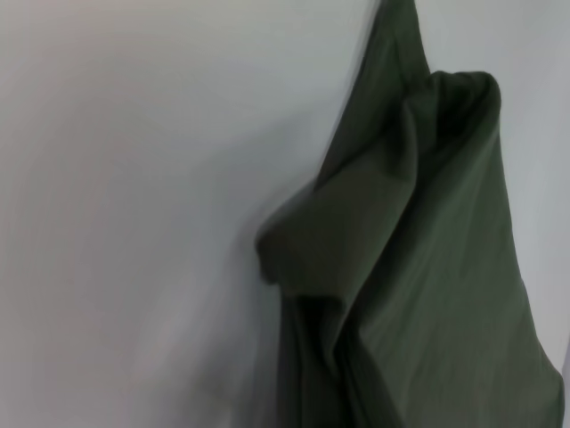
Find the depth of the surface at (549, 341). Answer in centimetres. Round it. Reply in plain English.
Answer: Measured from the camera, the surface at (549, 341) is 66 cm away.
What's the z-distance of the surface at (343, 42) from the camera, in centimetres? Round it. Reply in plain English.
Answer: From where the picture was taken, the surface at (343, 42) is about 21 cm away.
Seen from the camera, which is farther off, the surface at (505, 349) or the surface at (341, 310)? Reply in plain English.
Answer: Of the surface at (505, 349) and the surface at (341, 310), the more remote from the camera is the surface at (505, 349).
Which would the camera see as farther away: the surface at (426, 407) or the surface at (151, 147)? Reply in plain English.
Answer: Between the surface at (426, 407) and the surface at (151, 147), the greater distance from the camera belongs to the surface at (426, 407).
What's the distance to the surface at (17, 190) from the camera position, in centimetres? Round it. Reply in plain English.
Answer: The z-distance from the camera to the surface at (17, 190) is 11 cm.
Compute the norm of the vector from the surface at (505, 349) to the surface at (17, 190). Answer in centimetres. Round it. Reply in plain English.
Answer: Taking depth into account, the surface at (505, 349) and the surface at (17, 190) are 36 cm apart.
